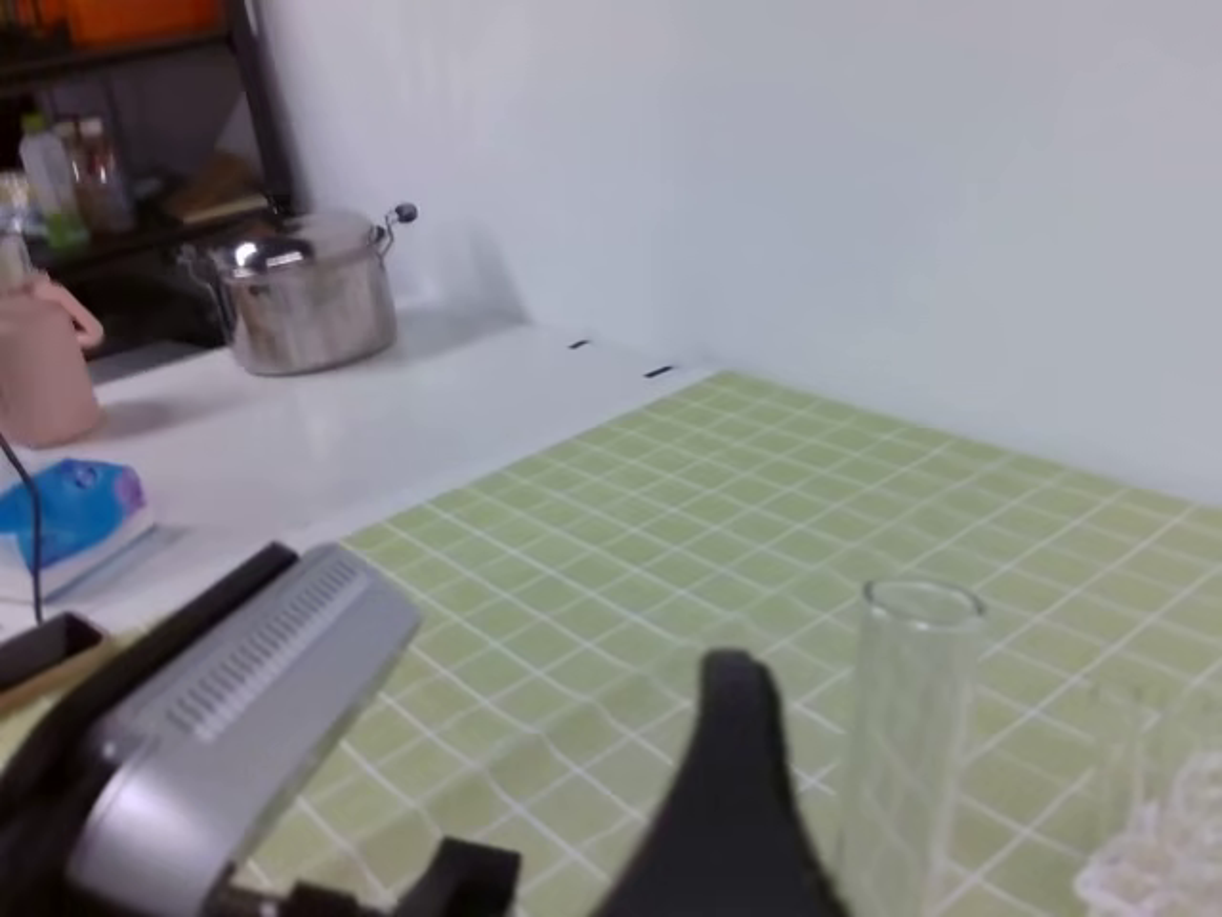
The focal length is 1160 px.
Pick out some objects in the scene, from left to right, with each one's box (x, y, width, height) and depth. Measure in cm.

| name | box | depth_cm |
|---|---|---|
| pink bottle | [0, 273, 103, 176] | 121.7 |
| blue tissue pack | [0, 458, 153, 142] | 94.7 |
| clear plastic bottle | [19, 115, 71, 135] | 180.5 |
| clear plastic bottle | [53, 118, 31, 65] | 185.4 |
| clear plastic bottle | [76, 118, 60, 115] | 187.9 |
| stainless steel pot | [185, 204, 231, 172] | 133.4 |
| white crumpled plastic | [1075, 753, 147, 164] | 43.4 |

